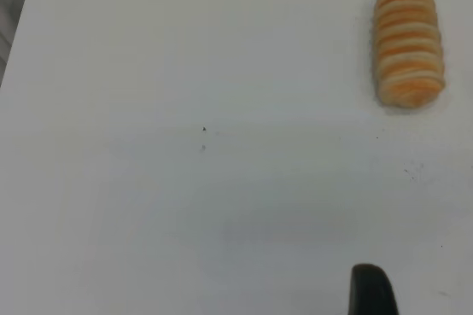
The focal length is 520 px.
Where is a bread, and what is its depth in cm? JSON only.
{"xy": [408, 65], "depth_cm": 48.4}
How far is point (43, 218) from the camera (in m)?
0.463
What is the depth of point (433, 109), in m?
0.503
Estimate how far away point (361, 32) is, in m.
0.550
